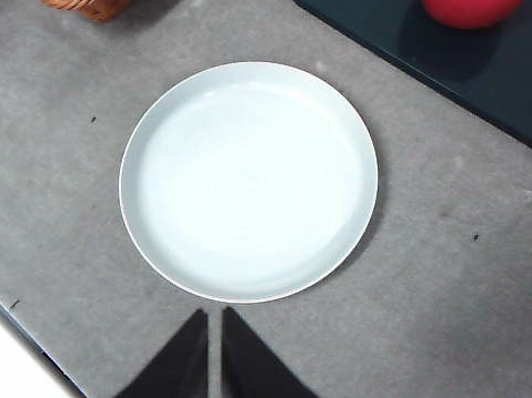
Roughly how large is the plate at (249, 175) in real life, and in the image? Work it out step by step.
True size: about 18.5 cm
Edge pixels: (119, 182), (377, 182)
Size in the image = 377 - 119 = 258 px
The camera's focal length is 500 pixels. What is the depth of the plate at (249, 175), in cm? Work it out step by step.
Distance = focal length * true size / size in the image = 500 * 18.5 / 258 = 35.9 cm
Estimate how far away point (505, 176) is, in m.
0.347
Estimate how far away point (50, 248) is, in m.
0.383
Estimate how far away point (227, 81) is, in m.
0.396
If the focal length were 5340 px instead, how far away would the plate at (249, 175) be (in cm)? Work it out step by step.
Distance = focal length * true size / size in the image = 5340 * 18.5 / 258 = 382.9 cm
